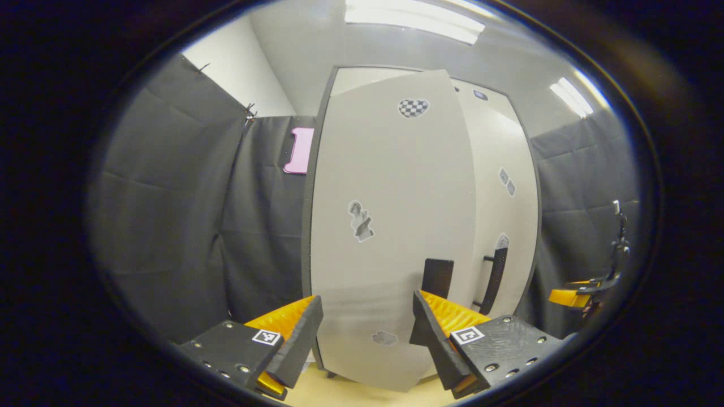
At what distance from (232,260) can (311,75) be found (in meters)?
2.419

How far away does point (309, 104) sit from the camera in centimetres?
229.0

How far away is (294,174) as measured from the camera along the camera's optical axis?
953 millimetres

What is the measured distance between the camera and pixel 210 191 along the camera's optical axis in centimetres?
71.7

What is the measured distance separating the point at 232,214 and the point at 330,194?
0.867 m

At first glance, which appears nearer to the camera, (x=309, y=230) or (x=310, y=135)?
(x=309, y=230)

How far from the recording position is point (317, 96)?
211.4 cm

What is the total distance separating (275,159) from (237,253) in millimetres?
659

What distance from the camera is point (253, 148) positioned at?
93.4cm

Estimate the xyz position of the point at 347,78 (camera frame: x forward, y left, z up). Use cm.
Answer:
(35.8, 4.0, 37.6)

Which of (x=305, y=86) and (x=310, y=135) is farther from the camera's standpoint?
(x=305, y=86)

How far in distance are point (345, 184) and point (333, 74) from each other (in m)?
0.378

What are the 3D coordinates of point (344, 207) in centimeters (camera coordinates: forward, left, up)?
(28.8, 3.0, -0.4)

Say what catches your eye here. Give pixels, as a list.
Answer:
- black handle (436, 277)

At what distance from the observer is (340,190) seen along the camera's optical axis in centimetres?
29.5

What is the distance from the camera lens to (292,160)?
962 millimetres

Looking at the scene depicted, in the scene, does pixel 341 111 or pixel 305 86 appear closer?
pixel 341 111

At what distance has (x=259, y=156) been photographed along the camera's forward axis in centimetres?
93.3
